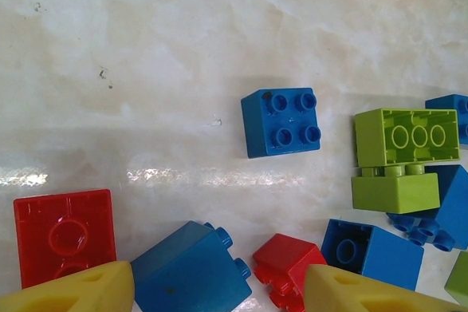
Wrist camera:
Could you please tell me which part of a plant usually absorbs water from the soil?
The roots.

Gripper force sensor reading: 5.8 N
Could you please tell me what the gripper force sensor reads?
The gripper force sensor reads 5.8 N.

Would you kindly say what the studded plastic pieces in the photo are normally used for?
Building toy structures.

Robot, is the red brick @ (289, 278) under 12 cm from your finger tips? Return a boolean.
true

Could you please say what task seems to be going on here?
Picking up or sorting scattered pieces.

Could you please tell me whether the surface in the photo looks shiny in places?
Yes, it does.

